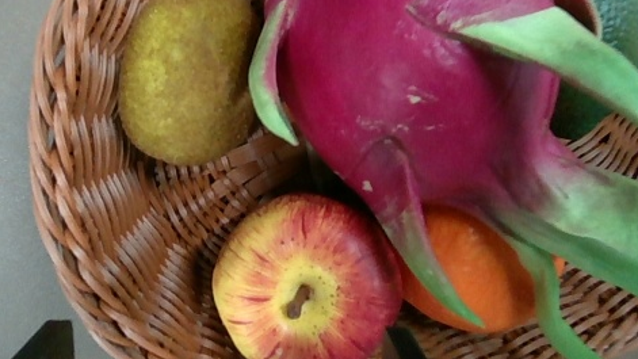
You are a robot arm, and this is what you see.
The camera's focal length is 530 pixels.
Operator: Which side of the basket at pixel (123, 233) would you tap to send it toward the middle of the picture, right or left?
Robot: Left
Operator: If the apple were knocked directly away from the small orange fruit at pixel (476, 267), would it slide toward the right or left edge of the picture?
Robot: Left
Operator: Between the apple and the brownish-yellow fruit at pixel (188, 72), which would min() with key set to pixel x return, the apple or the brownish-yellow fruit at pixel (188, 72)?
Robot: The brownish-yellow fruit
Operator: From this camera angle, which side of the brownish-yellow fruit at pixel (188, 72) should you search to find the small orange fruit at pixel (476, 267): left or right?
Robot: Right
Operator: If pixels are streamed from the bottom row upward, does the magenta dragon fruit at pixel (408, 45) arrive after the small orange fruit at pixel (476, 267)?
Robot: Yes
